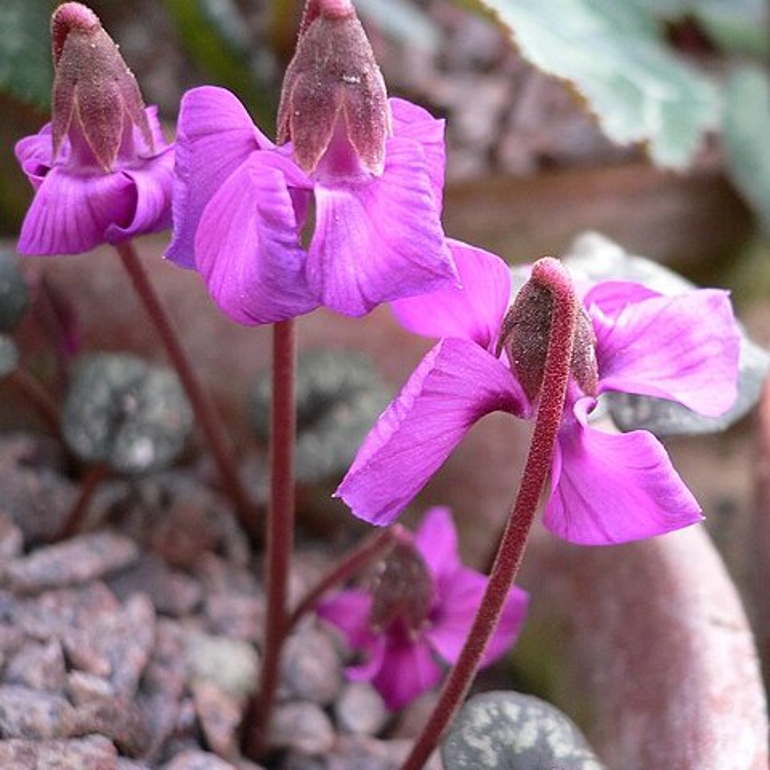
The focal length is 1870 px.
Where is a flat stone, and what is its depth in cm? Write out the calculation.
Location: (116, 645)
Opposite edges: (85, 671), (153, 610)
Size in pixels = √((153 − 85)² + (671 − 610)²) = 91 px
Real size ≈ 1.3 cm
Distance = focal length × real size / size in pixels = 1870 × 1.3 / 91 = 26.7 cm
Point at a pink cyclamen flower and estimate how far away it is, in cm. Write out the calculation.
Location: (584, 451)
Opposite edges: (379, 419), (735, 384)
Size in pixels = √((735 − 379)² + (419 − 384)²) = 358 px
Real size ≈ 4.3 cm
Distance = focal length × real size / size in pixels = 1870 × 4.3 / 358 = 22.5 cm
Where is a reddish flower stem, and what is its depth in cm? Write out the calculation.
Location: (276, 531)
Opposite edges: (257, 756), (289, 320)
Size in pixels = √((289 − 257)² + (756 − 320)²) = 437 px
Real size ≈ 6.0 cm
Distance = focal length × real size / size in pixels = 1870 × 6.0 / 437 = 25.7 cm
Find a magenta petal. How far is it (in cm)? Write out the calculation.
Location: (425, 427)
Opposite edges: (352, 509), (491, 356)
Size in pixels = √((491 − 352)² + (509 − 356)²) = 207 px
Real size ≈ 2.4 cm
Distance = focal length × real size / size in pixels = 1870 × 2.4 / 207 = 21.7 cm
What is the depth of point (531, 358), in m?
0.22
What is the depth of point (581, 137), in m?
0.42
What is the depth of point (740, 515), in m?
0.37
